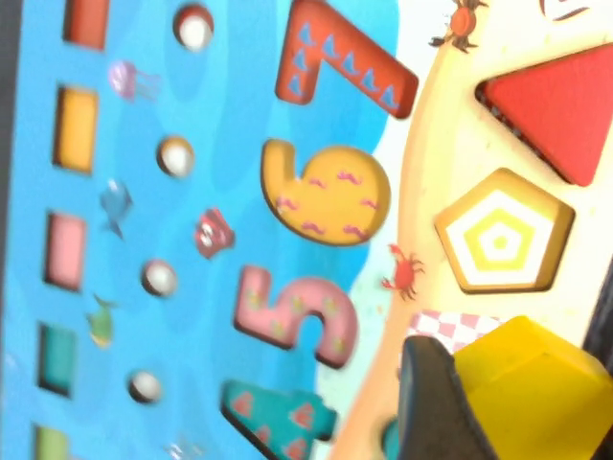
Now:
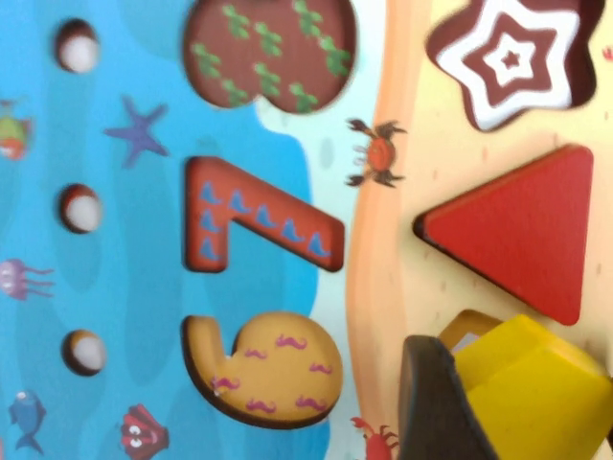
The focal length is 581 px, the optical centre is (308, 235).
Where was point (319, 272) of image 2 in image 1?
[388, 118]
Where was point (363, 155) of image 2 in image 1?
[448, 20]
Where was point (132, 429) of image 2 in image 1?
[205, 228]
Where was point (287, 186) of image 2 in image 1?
[377, 39]
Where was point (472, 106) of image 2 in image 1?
out of view
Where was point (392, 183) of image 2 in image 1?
[466, 49]
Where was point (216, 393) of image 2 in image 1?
[279, 210]
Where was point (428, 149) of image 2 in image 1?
[503, 26]
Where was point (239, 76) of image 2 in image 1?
out of view
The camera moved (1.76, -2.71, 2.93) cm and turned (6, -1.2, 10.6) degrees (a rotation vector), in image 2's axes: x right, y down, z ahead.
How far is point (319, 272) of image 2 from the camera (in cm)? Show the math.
Same point in image 1: (388, 118)
Lens distortion: small
With the camera's turn undone = (388, 118) rotated by (-6, 1.2, -10.6) degrees = (382, 166)
Disparity in y = 166 - 272 = -106 px
Pixels from centre = 166 - 235 = -69 px
Depth = (focal length × move down - pixels from centre × move ahead) / disparity = (581 × (-2.71) - (-69) × 2.93) / (-106) = (-1574.51 - (-202.17)) / (-106) = -1372.34 / (-106) = 12.9 cm
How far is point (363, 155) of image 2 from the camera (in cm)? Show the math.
Same point in image 1: (448, 20)
Lens distortion: small
With the camera's turn undone = (448, 20) rotated by (-6, 1.2, -10.6) degrees = (421, 64)
Disparity in y = 64 - 155 = -91 px
Pixels from centre = 64 - 235 = -171 px
Depth = (focal length × move down - pixels from centre × move ahead) / disparity = (581 × (-2.71) - (-171) × 2.93) / (-91) = (-1574.51 - (-501.03)) / (-91) = -1073.48 / (-91) = 11.8 cm
